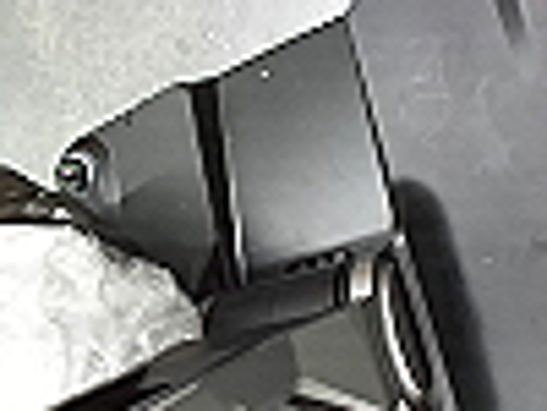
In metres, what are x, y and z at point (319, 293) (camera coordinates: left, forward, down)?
(-0.034, 0.350, 0.062)

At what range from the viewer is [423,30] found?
1.359 feet

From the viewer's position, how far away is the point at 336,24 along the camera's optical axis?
0.523m

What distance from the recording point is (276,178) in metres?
0.534

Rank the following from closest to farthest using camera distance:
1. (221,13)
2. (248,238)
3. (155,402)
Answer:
(155,402)
(248,238)
(221,13)

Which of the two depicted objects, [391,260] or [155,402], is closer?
[155,402]

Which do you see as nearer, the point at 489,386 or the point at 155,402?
the point at 155,402

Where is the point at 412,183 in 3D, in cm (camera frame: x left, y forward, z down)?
(-11.6, 40.0, -1.8)

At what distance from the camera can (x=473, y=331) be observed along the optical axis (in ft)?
1.192

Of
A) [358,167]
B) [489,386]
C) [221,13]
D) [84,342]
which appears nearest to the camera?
[84,342]

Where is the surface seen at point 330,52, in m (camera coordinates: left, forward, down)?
(-0.062, 0.520, -0.163)

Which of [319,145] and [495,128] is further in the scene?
[319,145]

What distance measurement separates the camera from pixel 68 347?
12.05 inches

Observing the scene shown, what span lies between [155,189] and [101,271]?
241 mm

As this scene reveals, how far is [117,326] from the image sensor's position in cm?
32.2

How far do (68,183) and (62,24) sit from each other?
1.794 ft

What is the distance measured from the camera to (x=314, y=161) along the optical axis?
510 millimetres

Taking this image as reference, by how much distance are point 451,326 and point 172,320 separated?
0.208 m

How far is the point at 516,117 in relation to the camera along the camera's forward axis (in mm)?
366

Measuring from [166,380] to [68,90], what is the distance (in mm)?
900

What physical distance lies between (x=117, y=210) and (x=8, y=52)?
0.701 meters

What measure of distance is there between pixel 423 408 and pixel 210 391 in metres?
0.184

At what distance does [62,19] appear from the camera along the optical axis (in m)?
1.017
